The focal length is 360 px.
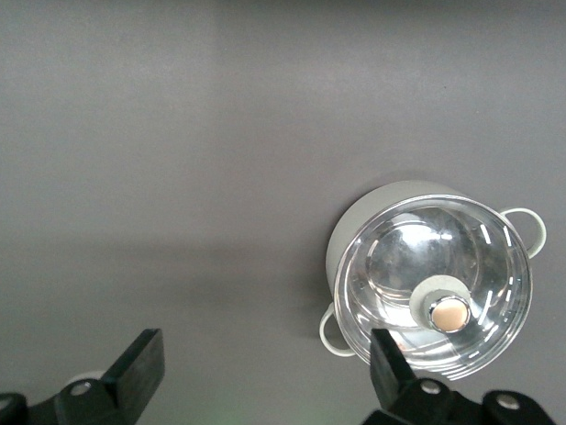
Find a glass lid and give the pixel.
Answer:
[427,279]

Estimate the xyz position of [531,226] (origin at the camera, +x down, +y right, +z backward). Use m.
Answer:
(0.021, 0.380, -0.537)

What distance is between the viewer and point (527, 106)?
20.10 inches

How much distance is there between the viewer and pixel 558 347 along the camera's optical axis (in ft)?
1.90

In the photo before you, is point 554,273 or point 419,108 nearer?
point 419,108

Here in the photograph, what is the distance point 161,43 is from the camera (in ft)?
1.70

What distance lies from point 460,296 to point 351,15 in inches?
15.72

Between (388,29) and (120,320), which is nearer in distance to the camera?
(388,29)

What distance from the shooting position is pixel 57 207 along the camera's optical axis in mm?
576

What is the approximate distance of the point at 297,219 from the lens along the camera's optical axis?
0.56 m

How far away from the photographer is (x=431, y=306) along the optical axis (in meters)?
0.38

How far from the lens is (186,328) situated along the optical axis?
0.61m

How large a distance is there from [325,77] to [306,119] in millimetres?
65

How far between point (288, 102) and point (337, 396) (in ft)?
1.65

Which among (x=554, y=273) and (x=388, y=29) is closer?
(x=388, y=29)

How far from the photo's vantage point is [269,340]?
23.75 inches

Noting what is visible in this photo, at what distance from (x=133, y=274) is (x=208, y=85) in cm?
33.1

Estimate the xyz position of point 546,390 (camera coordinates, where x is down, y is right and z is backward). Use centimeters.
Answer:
(30.3, 44.7, -59.5)
